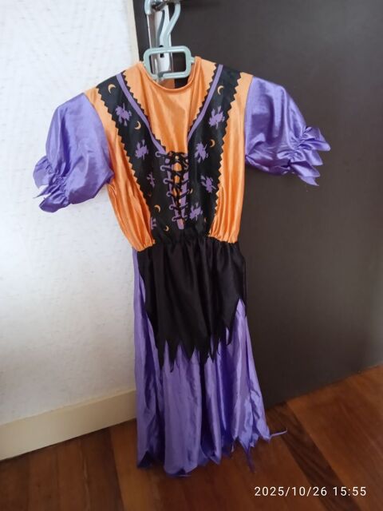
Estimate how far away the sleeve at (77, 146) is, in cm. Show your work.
Edge pixels: (74, 97), (73, 204)
Real span ≈ 17.0 cm
Apparent span = √((74 - 73)² + (204 - 97)²) = 107 px
Focal length ≈ 410 px
Depth = focal length · real span / apparent span = 410 · 17.0 / 107 = 65.1 cm
